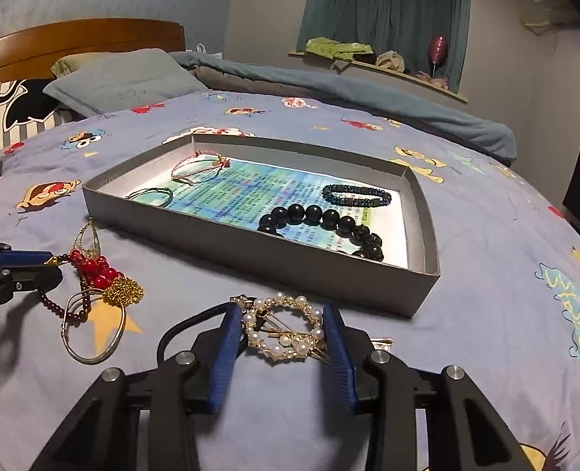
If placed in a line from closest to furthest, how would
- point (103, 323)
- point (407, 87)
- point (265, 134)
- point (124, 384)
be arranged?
point (124, 384), point (103, 323), point (265, 134), point (407, 87)

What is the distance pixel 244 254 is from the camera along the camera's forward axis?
0.479ft

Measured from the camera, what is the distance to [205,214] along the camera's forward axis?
0.212m

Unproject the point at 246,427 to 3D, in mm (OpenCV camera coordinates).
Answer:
(-17, 79, 82)

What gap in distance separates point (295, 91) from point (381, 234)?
1.047m

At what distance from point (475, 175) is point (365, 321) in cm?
56.2

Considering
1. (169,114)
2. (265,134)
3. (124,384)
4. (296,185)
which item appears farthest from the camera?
(169,114)

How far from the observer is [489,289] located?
6.23 inches

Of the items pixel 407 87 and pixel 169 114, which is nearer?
pixel 169 114

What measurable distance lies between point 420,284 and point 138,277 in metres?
0.168

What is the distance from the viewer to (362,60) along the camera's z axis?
1771 millimetres

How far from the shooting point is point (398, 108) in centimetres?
95.9

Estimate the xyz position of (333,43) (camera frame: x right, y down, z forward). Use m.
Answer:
(0.412, -1.752, 1.807)

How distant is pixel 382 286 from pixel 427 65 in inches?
116.92

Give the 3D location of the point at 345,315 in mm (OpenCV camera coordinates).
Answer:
(31, 43, 132)

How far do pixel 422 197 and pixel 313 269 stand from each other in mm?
130

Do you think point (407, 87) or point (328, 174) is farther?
point (407, 87)

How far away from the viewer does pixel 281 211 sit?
0.201m

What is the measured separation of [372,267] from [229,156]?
26.5 cm

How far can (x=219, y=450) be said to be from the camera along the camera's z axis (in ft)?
0.238

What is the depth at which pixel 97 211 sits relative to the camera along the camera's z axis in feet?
0.594

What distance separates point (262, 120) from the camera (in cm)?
56.5
